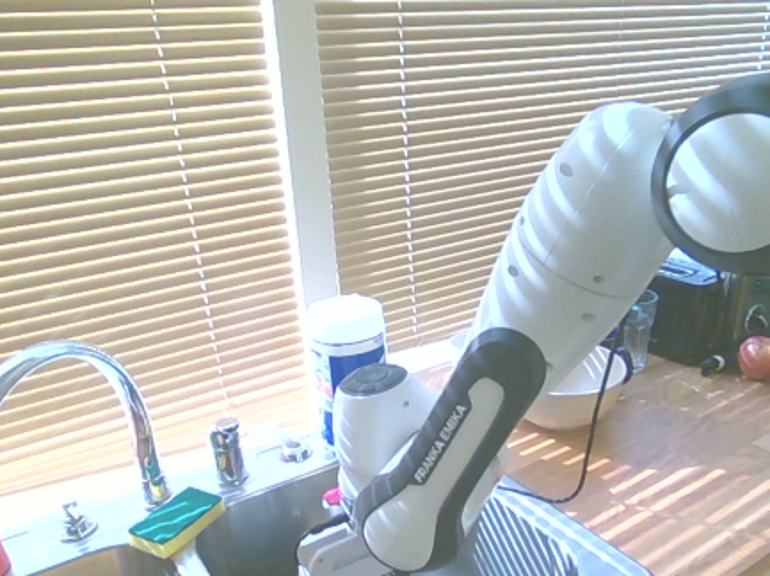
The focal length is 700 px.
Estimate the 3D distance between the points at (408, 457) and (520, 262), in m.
0.18
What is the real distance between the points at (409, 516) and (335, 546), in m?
0.19
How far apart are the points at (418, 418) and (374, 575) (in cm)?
22.5
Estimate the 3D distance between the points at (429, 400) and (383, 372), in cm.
5.7
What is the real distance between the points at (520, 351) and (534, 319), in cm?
2.6
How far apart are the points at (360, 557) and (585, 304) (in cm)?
41.2
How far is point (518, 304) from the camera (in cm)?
51.8
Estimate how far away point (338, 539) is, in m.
0.75
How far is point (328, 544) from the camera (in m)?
0.74
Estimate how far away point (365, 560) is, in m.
0.77
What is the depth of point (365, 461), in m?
0.69
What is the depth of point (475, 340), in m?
0.53
